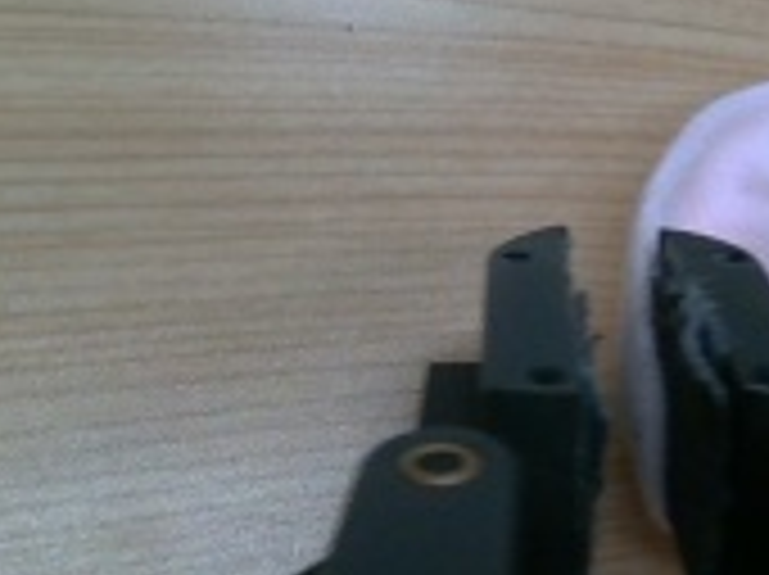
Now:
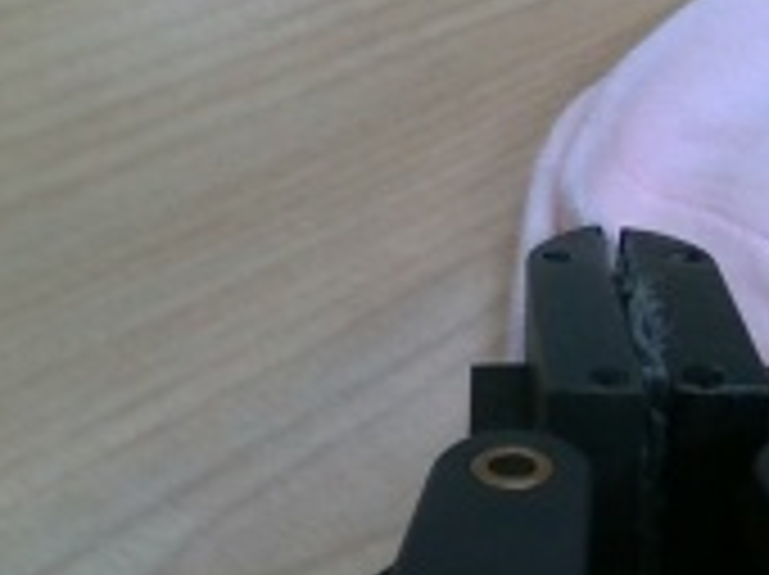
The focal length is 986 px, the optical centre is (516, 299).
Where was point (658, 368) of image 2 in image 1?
on the gripper
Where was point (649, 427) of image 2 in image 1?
on the gripper
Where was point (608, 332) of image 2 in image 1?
on the gripper
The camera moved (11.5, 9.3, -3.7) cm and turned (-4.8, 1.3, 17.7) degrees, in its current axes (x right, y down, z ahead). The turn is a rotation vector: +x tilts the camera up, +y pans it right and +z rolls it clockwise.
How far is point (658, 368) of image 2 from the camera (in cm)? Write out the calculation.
Match in image 1: it moves with the camera, so can't triangulate
Estimated depth: about 8.3 cm
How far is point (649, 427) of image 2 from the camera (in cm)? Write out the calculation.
Match in image 1: it moves with the camera, so can't triangulate
Estimated depth: about 8.1 cm
